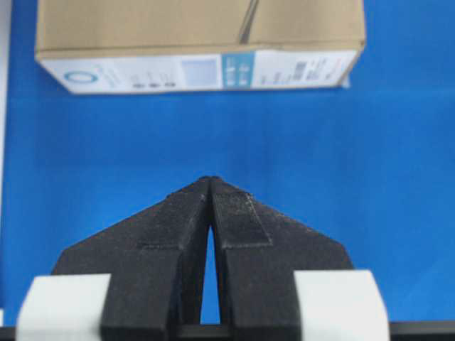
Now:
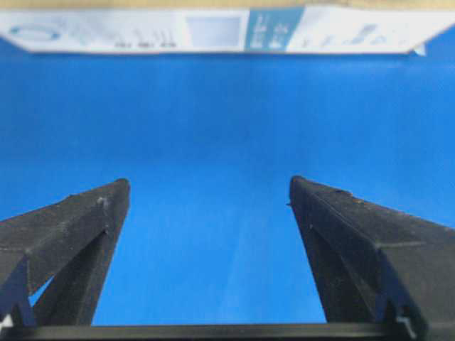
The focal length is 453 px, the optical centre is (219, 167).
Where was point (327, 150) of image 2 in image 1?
[282, 156]
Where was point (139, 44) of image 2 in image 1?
[150, 84]
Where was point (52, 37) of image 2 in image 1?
[92, 80]
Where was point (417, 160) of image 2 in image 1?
[345, 161]
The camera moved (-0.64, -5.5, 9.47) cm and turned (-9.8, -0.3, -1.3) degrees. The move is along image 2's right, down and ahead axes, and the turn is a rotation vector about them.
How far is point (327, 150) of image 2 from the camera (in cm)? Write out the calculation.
Same point in image 1: (282, 156)
Lens distortion: small
With the camera's turn undone = (282, 156) rotated by (9.8, 0.3, 1.3) degrees = (287, 79)
Parallax in y = 79 − 150 = -71 px
Pixels from centre = 79 − 167 = -88 px
Depth = (focal length × move down − pixels from centre × move ahead) ÷ parallax = (453 × (-5.5) − (-88) × 9.47) ÷ (-71) = (-2491.5 − (-833.36)) ÷ (-71) = -1658.14 ÷ (-71) = 23.4 cm
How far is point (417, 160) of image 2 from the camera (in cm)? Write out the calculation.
Same point in image 1: (345, 161)
Lens distortion: small
With the camera's turn undone = (345, 161) rotated by (9.8, 0.3, 1.3) degrees = (351, 85)
Parallax in y = 85 − 160 = -75 px
Pixels from centre = 85 − 167 = -82 px
Depth = (focal length × move down − pixels from centre × move ahead) ÷ parallax = (453 × (-5.5) − (-82) × 9.47) ÷ (-75) = (-2491.5 − (-776.54)) ÷ (-75) = -1714.96 ÷ (-75) = 22.9 cm
